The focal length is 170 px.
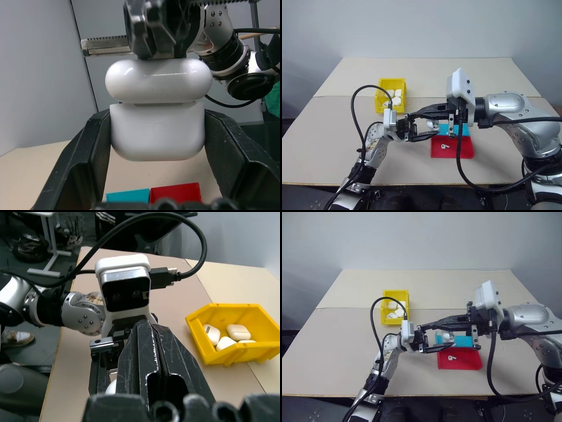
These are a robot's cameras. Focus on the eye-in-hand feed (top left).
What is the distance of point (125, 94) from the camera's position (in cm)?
7.7

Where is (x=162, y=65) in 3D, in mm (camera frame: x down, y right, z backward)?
(-18, 10, -77)

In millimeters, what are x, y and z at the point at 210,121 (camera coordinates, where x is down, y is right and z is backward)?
(8, 35, -86)

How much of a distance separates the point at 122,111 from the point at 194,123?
0.116 feet

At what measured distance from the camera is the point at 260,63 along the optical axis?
0.264 metres

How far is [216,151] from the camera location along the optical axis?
0.078 m

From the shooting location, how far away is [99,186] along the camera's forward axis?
0.066 metres

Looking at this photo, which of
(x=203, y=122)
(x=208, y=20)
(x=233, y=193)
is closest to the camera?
(x=233, y=193)

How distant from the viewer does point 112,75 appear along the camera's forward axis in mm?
76

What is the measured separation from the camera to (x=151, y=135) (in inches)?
3.28

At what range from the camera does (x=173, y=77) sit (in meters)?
0.075

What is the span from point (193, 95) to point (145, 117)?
24 mm

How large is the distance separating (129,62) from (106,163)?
4.9cm

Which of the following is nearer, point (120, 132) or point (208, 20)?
point (120, 132)

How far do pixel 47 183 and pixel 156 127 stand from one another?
0.162ft

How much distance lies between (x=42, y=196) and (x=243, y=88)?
30.6 cm

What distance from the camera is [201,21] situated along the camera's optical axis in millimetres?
199

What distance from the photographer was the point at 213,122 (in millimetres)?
84

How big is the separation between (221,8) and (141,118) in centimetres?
19.6

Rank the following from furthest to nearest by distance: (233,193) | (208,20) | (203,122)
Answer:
(208,20) > (203,122) > (233,193)

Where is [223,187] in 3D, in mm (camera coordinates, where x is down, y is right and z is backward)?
(33, 34, -69)

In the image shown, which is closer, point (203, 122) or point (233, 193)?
point (233, 193)

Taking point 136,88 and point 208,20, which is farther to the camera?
point 208,20
